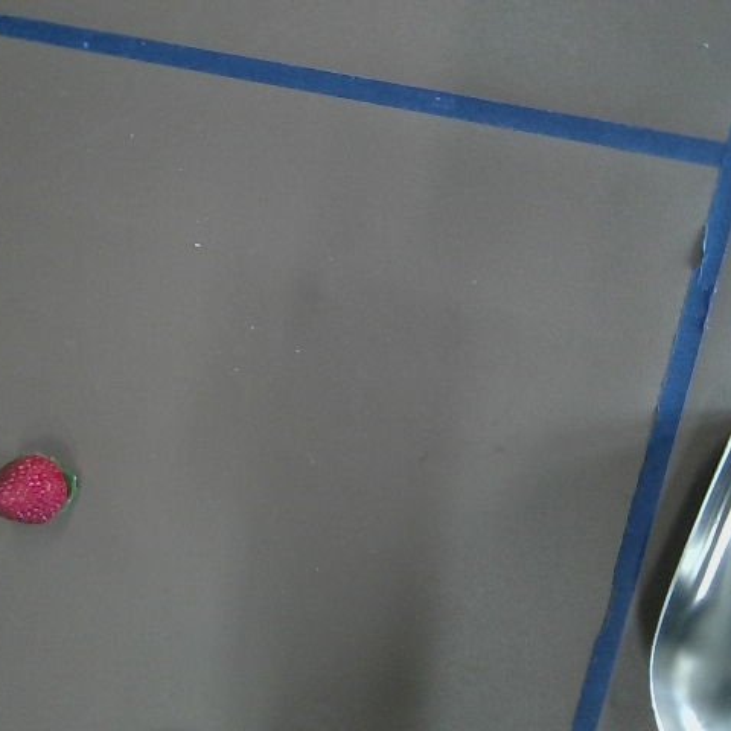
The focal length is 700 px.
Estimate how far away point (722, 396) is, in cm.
28.5
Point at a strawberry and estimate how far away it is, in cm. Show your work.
Pixel: (32, 491)
Edges: (17, 520), (48, 459)
Size in pixels = sqrt((48 - 17)**2 + (520 - 459)**2) = 68 px
Real size ~ 2.9 cm
Distance from the camera = focal length * real size / size in pixels = 700 * 2.9 / 68 = 29.9 cm
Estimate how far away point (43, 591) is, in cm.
33.6
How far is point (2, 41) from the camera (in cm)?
33.1
